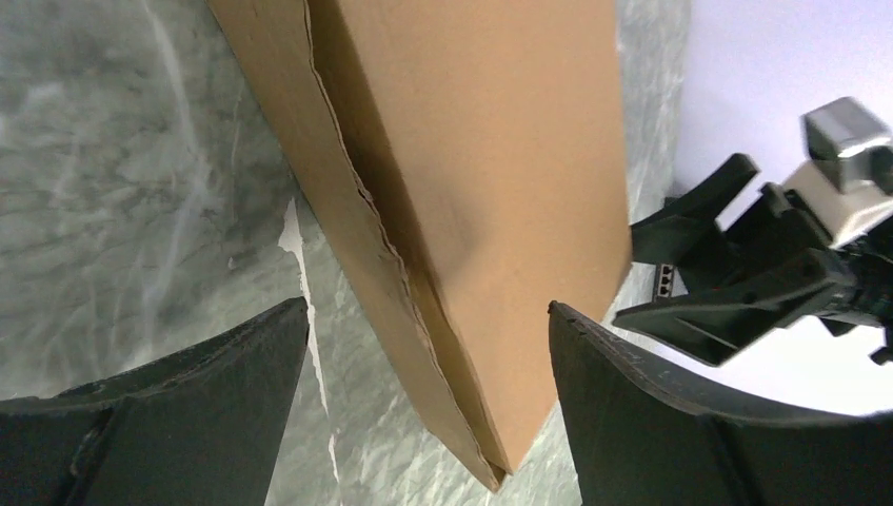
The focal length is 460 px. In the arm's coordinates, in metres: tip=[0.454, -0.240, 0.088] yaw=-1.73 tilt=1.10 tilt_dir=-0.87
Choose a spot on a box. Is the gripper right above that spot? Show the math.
Box: at (441, 102)
Going straight down, the gripper lands at: (305, 282)
Error right in the image ≈ 0.008 m
Error up in the image ≈ 0.067 m
Image right, in the arm's axes = (cos(yaw), sin(yaw)) = (cos(-1.73), sin(-1.73)) = (-0.159, -0.987)
Image up, in the arm's axes = (-sin(yaw), cos(yaw)) = (0.987, -0.159)
Move = error right × image right + error up × image up = 0.008 × (-0.159, -0.987) + 0.067 × (0.987, -0.159) = (0.065, -0.019) m
Target = tip + move = (0.454, -0.240) + (0.065, -0.019) = (0.519, -0.259) m
Length of the move = √(0.065² + (-0.019)²) = 0.068 m
Lined up (within 0.02 m)? 0.068 ≥ 0.02, so no
